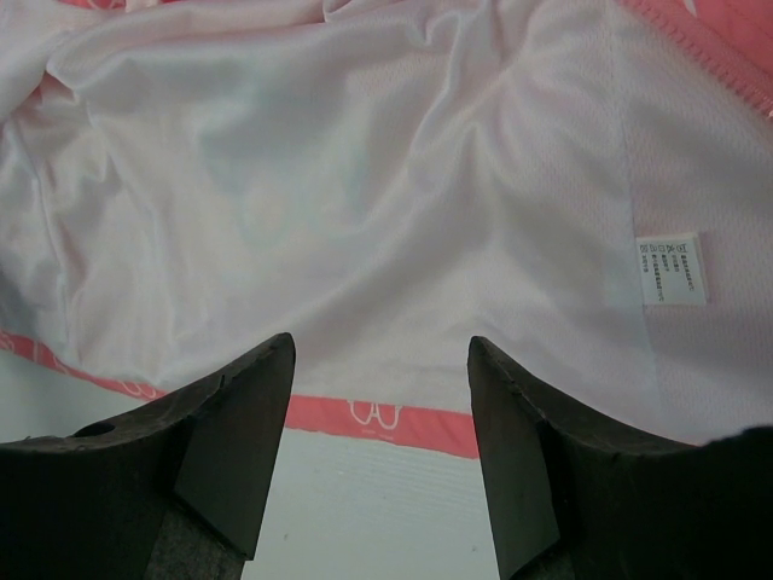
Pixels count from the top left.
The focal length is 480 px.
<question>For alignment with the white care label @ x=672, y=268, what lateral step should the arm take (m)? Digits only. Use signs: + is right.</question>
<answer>+0.106</answer>
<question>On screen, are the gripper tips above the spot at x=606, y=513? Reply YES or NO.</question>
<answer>YES.</answer>
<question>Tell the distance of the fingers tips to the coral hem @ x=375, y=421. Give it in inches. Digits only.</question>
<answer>5.8</answer>
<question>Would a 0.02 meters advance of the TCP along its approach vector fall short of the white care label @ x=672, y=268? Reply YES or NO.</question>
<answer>YES.</answer>
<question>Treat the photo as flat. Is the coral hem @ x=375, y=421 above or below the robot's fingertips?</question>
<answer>Below.</answer>
